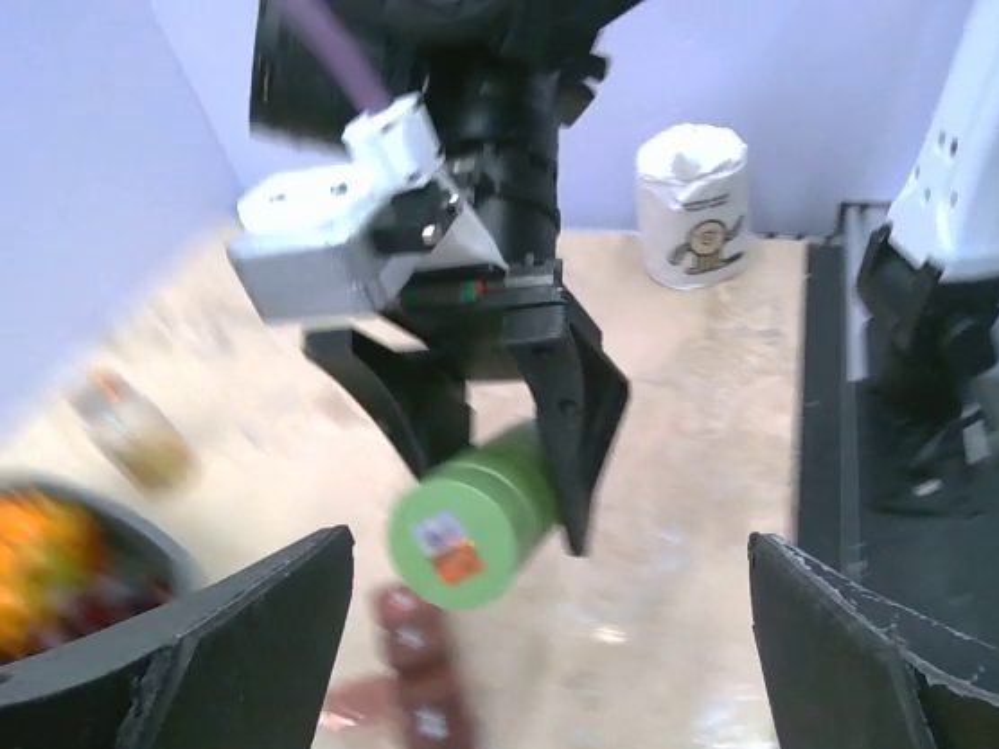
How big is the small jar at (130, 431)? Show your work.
Physical size ≈ 10.3 cm
Edge pixels: (85, 386), (182, 482)
Size in the image = √((182 − 85)² + (482 − 386)²) = 136 px
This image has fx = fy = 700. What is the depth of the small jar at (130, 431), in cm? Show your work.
Distance from the camera = focal length × physical size ÷ size in the image = 700 × 10.3 ÷ 136 = 53.0 cm
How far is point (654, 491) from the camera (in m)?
0.51
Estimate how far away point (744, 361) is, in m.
0.59
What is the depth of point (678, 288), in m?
0.67
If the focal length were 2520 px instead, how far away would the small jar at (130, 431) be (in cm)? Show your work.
Distance from the camera = focal length × physical size ÷ size in the image = 2520 × 10.3 ÷ 136 = 190.9 cm
